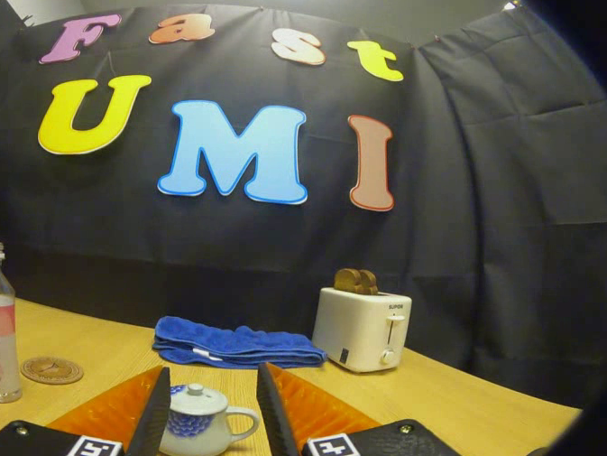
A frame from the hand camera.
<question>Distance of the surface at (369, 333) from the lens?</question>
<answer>The camera is 476 millimeters from the surface at (369, 333).</answer>
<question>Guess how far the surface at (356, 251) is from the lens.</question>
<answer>Around 784 millimeters.</answer>
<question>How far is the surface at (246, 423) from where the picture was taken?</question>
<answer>Maybe 248 millimeters.</answer>
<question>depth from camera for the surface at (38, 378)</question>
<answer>About 192 millimeters.</answer>
